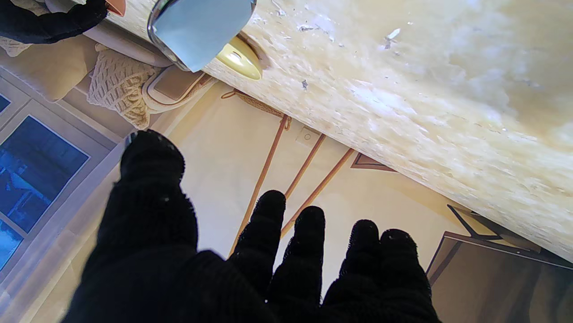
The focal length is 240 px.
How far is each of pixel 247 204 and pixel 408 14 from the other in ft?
1.60

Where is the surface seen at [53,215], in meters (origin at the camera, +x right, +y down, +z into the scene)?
(-0.522, 0.112, 0.545)

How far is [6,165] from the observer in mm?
566

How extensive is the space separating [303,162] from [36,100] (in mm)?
700

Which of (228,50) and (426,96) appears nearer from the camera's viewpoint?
(426,96)

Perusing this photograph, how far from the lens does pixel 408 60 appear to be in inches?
6.39

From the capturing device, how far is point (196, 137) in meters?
0.61

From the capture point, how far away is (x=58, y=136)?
593 millimetres

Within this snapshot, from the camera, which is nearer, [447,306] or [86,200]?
[447,306]

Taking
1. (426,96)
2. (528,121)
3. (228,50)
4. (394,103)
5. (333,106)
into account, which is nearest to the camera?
(528,121)

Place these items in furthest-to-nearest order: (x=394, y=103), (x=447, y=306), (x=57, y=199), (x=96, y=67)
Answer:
(x=96, y=67)
(x=57, y=199)
(x=447, y=306)
(x=394, y=103)

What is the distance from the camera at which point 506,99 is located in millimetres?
146

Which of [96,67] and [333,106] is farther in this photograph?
[96,67]

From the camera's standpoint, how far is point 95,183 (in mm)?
568

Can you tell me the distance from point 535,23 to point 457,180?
280 millimetres

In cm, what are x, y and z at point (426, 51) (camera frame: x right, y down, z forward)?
(8.6, -6.8, 14.6)

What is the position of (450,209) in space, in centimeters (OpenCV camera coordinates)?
(31.9, 8.3, 46.6)

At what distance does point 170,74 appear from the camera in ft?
2.14

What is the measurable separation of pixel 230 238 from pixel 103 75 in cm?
54.3

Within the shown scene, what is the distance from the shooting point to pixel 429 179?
40.1 centimetres

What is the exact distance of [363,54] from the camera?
0.18m

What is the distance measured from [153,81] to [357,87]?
0.60 meters

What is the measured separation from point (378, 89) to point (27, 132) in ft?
2.65
